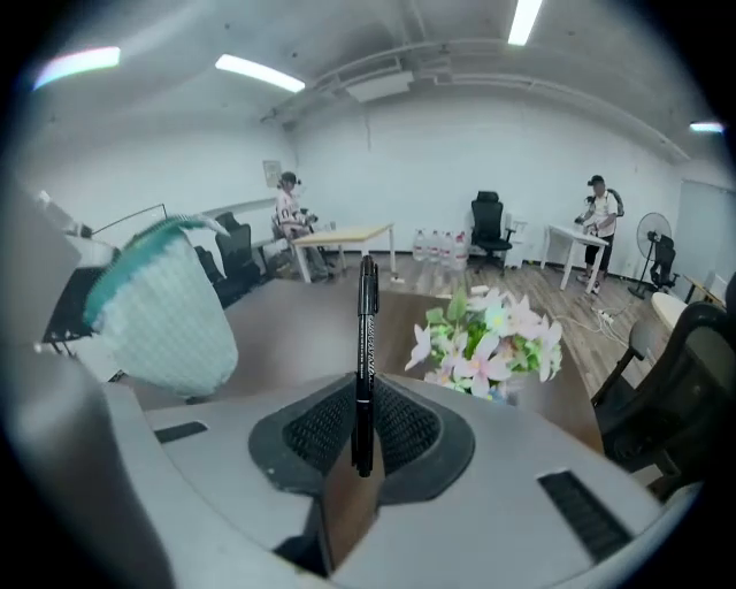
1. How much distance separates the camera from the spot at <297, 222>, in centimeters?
209.4 centimeters
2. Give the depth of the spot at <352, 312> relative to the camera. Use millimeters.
550 millimeters
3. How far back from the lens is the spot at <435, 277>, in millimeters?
2356 millimeters
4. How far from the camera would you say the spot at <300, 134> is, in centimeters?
288.8 centimeters
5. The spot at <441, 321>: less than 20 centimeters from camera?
no
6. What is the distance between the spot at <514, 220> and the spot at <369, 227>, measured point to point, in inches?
85.6 inches
